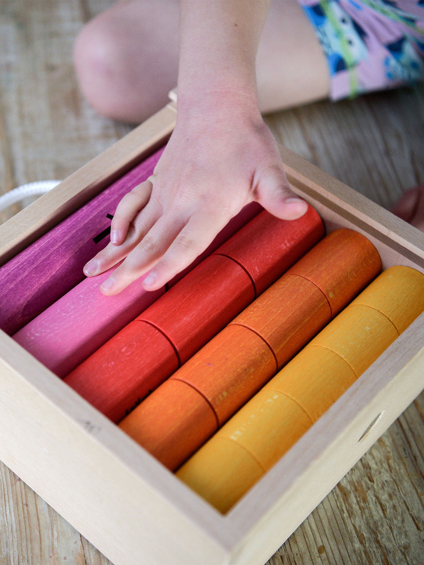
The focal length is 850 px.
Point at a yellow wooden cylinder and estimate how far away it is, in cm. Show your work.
Position in the image: (358, 335)
Endpoints: (310, 343), (395, 328)
Size in pixels = √((395 − 310)² + (343 − 328)²) = 86 px
Real size ≈ 3.8 cm
Distance = focal length × real size ÷ size in pixels = 850 × 3.8 ÷ 86 = 37.6 cm
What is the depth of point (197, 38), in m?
0.414
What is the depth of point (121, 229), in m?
0.380
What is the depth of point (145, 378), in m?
0.363
